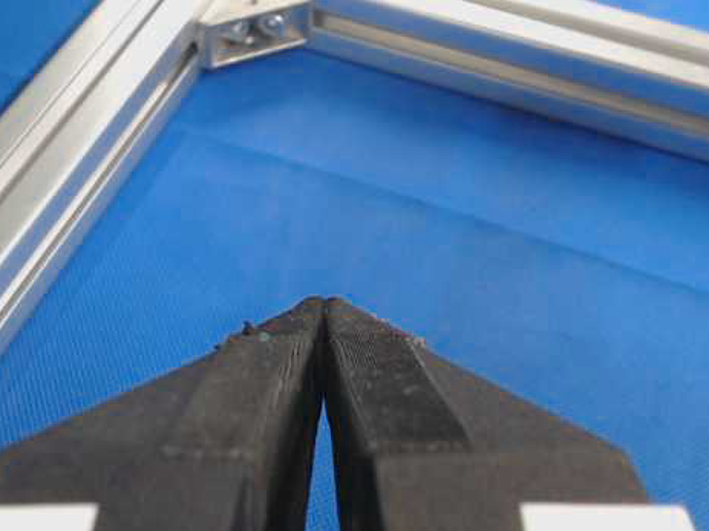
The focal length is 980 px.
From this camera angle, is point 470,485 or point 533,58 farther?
point 533,58

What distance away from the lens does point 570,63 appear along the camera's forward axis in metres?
0.309

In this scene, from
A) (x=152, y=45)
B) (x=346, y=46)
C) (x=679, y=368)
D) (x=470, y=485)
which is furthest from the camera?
(x=346, y=46)

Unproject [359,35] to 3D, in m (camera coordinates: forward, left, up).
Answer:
(0.333, -0.002, 0.078)

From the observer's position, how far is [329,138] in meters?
0.312

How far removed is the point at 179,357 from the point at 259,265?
0.038 m

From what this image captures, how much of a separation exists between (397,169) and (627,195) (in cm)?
7.1

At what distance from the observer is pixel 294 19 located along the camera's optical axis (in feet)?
1.074

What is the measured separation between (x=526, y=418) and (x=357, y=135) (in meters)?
0.237

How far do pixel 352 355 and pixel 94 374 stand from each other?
15.5 cm

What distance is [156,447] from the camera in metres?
0.075

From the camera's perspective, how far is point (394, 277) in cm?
27.9

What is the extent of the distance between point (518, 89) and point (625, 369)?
0.103m

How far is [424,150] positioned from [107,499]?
253mm

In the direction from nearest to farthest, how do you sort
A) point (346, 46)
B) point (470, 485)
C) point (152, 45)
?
point (470, 485) < point (152, 45) < point (346, 46)

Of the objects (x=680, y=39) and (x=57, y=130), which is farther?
(x=680, y=39)

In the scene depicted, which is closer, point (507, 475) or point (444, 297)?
point (507, 475)

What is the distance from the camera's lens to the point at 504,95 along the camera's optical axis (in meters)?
0.324

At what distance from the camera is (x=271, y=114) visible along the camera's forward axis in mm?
318

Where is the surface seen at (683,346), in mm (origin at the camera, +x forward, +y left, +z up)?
(271, -90, -22)

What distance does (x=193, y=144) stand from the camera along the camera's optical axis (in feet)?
1.005

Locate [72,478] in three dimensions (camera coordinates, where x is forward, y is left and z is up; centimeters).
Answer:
(7.0, 2.1, -1.6)

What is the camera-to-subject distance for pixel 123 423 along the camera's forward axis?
8.2cm
